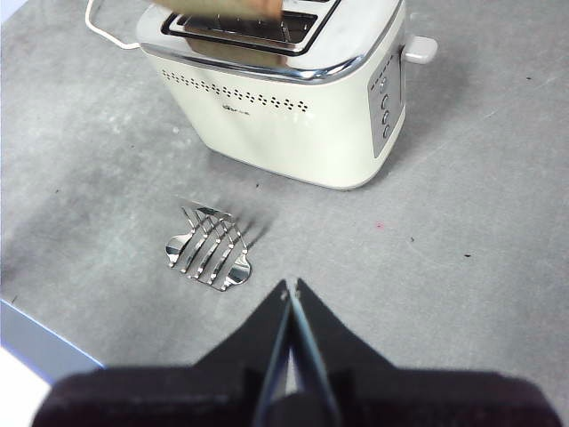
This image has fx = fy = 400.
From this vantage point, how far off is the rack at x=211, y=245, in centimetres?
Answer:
46.2
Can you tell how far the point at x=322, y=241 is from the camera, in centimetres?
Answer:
43.3
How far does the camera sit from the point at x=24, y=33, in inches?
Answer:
31.9
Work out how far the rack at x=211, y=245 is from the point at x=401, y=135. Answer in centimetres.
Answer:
25.9
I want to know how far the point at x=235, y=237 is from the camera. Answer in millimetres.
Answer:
461
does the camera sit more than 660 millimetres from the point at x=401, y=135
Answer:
No
